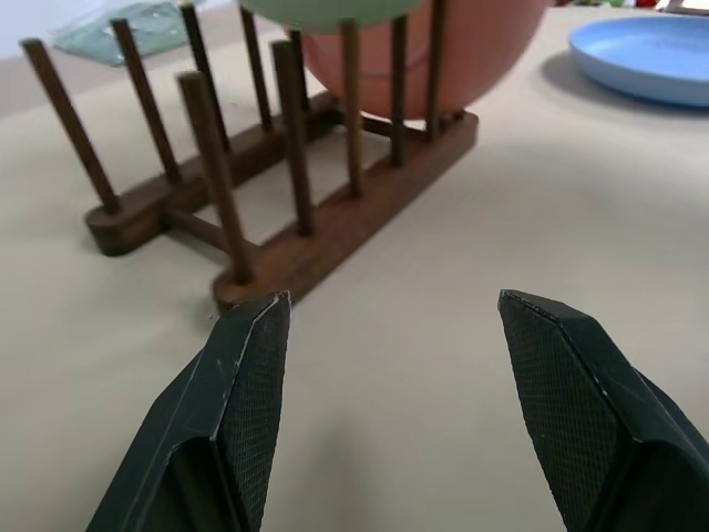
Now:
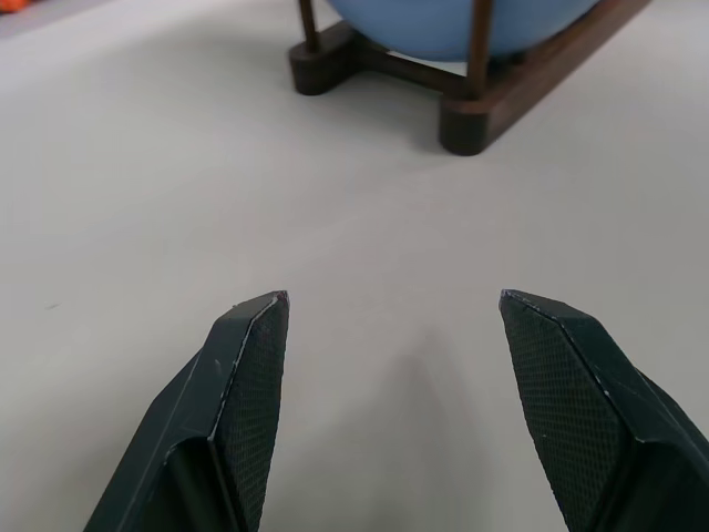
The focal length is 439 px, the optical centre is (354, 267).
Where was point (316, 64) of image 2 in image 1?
[119, 230]
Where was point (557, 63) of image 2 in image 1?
[361, 228]
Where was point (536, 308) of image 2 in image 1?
on the gripper
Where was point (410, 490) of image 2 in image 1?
out of view
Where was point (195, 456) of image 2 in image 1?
on the gripper
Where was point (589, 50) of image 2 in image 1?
[405, 206]
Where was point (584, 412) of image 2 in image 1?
on the gripper
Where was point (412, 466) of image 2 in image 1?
out of view
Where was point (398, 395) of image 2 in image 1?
out of view
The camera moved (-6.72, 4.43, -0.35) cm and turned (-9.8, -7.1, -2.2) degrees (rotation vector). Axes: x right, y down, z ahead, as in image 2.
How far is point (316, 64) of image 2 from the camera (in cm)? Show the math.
In image 1: (119, 230)
Lens distortion: small
Without the rotation = (119, 230) rotated by (9.8, 7.1, 2.2) degrees = (182, 149)
Shift in x = 182 - 316 = -134 px
Pixels from centre = 182 - 354 = -172 px
Depth = (focal length * move right - pixels from centre * move ahead) / shift = (439 * (-6.72) - (-172) * (-0.35)) / (-134) = (-2950.08 - 60.2) / (-134) = -3010.28 / (-134) = 22.5 cm
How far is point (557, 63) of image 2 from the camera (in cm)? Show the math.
In image 1: (361, 228)
Lens distortion: small
Without the rotation = (361, 228) rotated by (9.8, 7.1, 2.2) degrees = (420, 151)
Shift in x = 420 - 557 = -137 px
Pixels from centre = 420 - 354 = 66 px
Depth = (focal length * move right - pixels from centre * move ahead) / shift = (439 * (-6.72) - 66 * (-0.35)) / (-137) = (-2950.08 - (-23.1)) / (-137) = -2926.98 / (-137) = 21.4 cm
